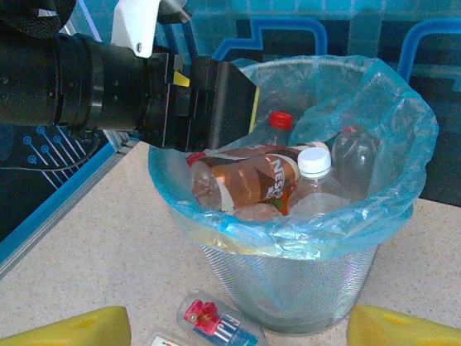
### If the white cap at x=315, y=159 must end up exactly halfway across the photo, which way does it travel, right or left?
left

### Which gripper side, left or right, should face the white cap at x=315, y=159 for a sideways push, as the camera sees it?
right

